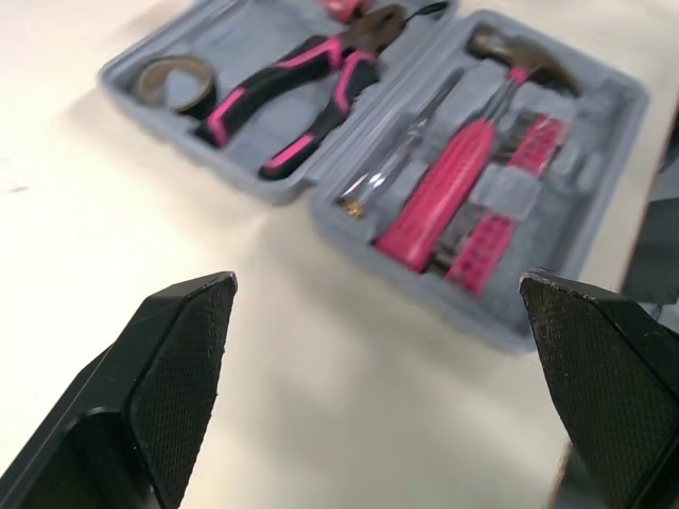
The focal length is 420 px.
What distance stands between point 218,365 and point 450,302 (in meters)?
0.11

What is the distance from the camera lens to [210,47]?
0.786ft

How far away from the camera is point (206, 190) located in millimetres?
204

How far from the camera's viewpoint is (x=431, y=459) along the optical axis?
0.16m

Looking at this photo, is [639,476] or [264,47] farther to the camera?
[264,47]

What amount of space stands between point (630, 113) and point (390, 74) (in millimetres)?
142

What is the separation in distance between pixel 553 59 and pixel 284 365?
23.9 centimetres

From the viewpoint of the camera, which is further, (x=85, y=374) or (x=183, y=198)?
(x=183, y=198)

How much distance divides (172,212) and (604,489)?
0.611ft

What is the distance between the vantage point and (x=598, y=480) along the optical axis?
0.07 m

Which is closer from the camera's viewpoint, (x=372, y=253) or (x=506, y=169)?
(x=372, y=253)

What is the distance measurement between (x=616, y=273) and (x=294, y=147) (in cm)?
17.4

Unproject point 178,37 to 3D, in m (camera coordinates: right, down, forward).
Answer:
(-0.091, -0.120, 0.231)

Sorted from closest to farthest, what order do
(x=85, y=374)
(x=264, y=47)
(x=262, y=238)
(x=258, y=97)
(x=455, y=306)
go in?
(x=85, y=374), (x=455, y=306), (x=262, y=238), (x=258, y=97), (x=264, y=47)

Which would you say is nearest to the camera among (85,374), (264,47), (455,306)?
(85,374)

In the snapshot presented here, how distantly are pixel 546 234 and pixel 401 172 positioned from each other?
78mm

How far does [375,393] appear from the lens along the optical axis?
17.0 centimetres

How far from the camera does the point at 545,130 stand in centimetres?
22.8

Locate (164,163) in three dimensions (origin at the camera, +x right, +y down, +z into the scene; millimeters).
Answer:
(-88, -44, 208)

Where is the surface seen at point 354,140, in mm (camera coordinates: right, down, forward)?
(6, -56, 207)

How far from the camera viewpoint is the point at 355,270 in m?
0.20

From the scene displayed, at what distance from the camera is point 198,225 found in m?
0.20

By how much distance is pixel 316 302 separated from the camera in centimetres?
18.5
